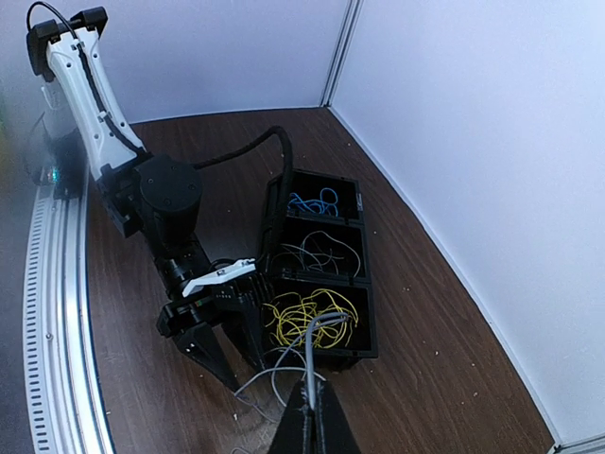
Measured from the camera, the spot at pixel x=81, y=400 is 32.8 cm away.
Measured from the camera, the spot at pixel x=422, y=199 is 75.3 cm away.
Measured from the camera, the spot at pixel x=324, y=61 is 91.4 cm away.
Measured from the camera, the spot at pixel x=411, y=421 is 42.4 cm away.
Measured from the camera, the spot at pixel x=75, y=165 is 56.6 cm away.
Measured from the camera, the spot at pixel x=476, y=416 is 44.1 cm away.
